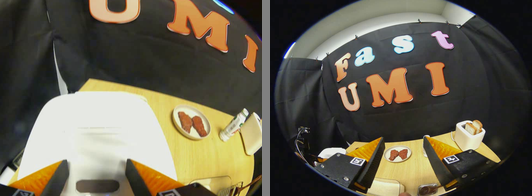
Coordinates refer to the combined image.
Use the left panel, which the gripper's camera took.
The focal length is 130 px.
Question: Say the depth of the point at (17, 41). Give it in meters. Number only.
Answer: 0.392

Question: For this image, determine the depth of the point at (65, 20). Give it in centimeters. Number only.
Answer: 60.7

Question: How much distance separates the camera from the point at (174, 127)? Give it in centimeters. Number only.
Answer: 48.6

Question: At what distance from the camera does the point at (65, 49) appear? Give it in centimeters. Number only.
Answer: 75.5

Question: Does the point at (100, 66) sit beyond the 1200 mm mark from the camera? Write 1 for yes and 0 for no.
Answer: 0

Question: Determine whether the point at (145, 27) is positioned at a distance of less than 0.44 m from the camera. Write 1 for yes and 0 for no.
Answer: 0

